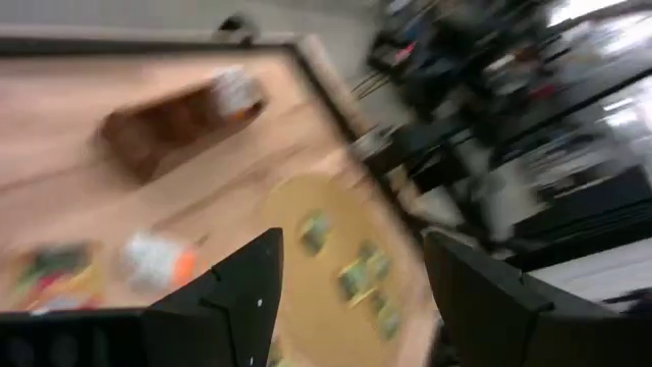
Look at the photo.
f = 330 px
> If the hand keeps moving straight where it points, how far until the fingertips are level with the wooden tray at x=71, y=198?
9.7 in in the pointing direction.
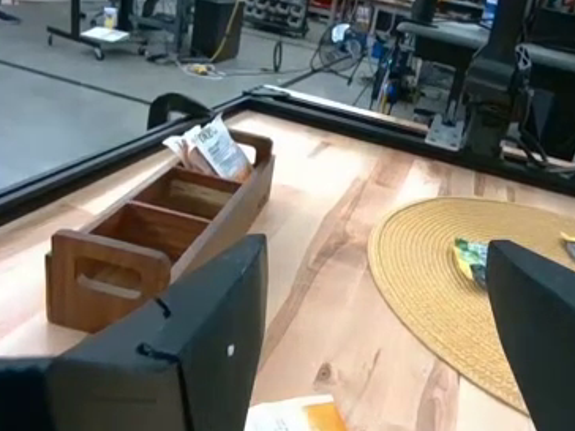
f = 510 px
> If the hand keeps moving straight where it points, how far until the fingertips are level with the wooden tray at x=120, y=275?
8.1 in in the pointing direction.
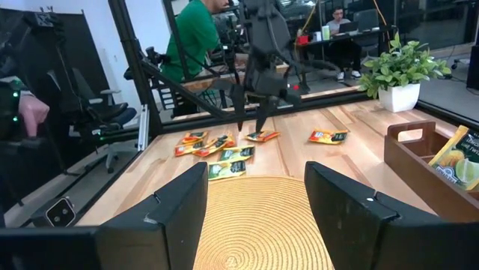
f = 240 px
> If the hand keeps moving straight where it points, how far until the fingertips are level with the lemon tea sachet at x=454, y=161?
6.5 in in the pointing direction.
